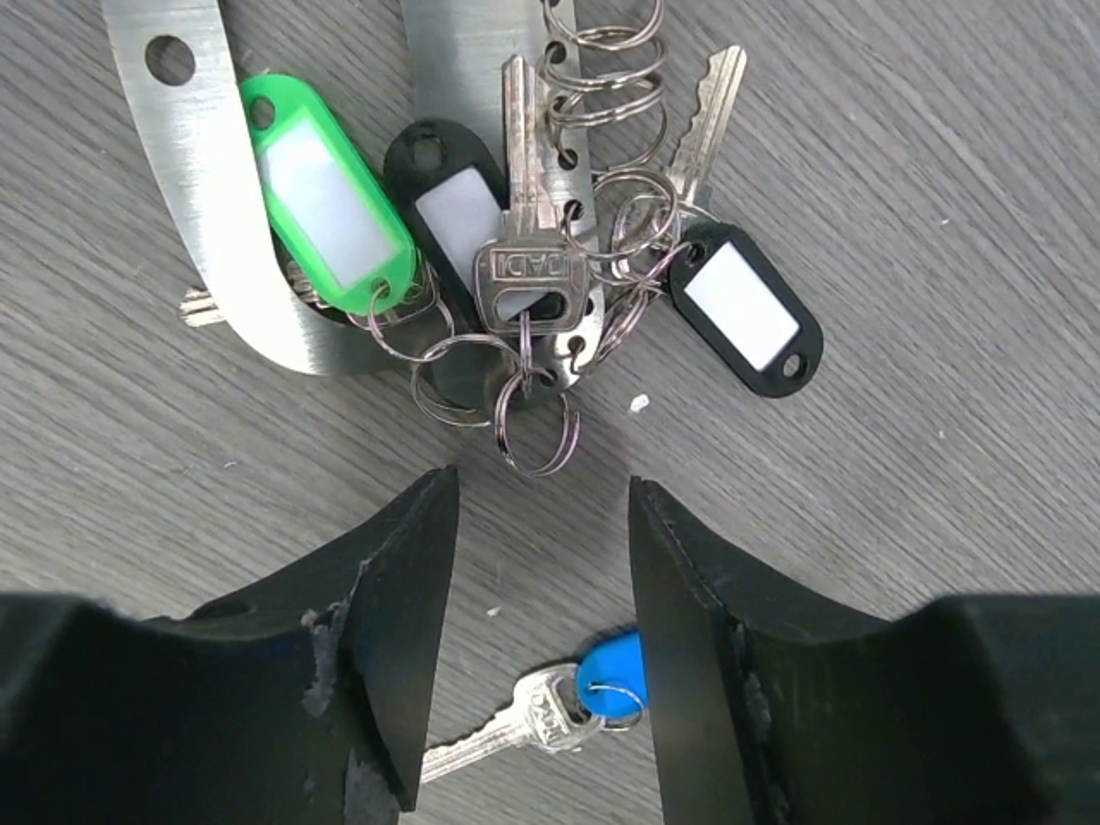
If the gripper were lined up over the green tag near x=334, y=219 but meant to reach the silver key near x=528, y=262, which way should it shift in the image, right or left?
right

Moving a pointer rightward across the image, is the green tag near x=334, y=219 reached after the silver key near x=528, y=262?
no

